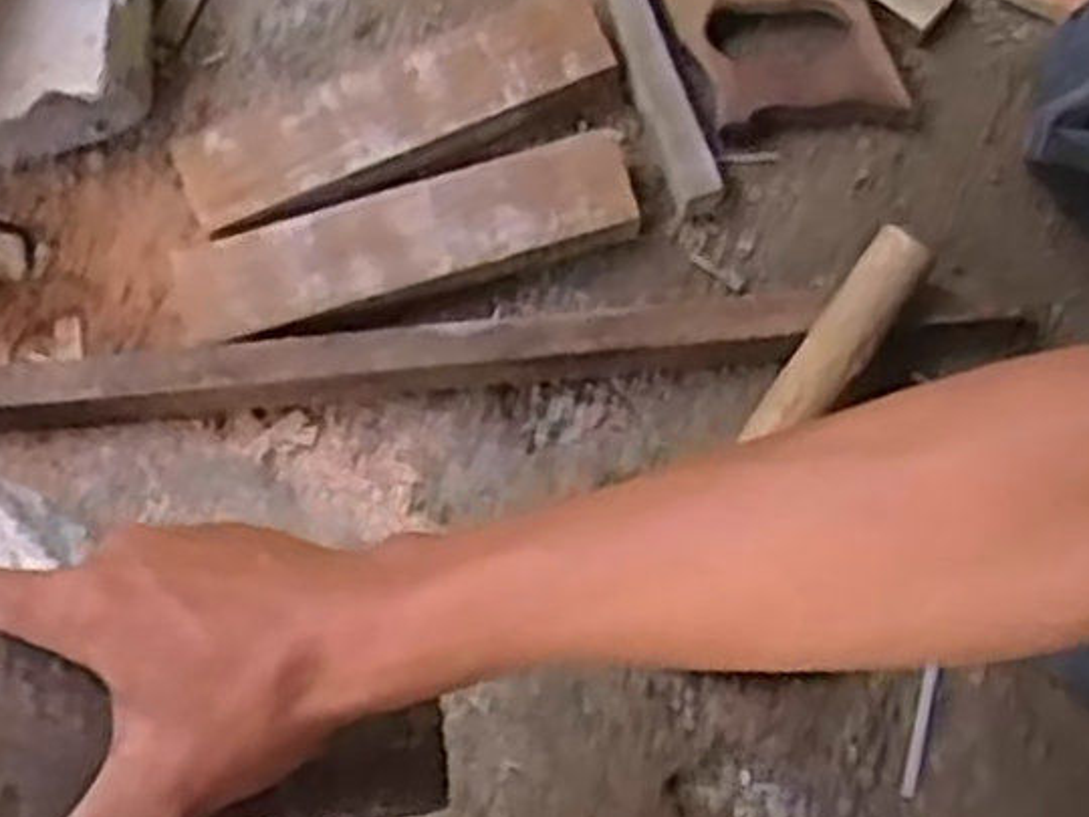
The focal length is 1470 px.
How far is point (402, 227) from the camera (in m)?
0.717
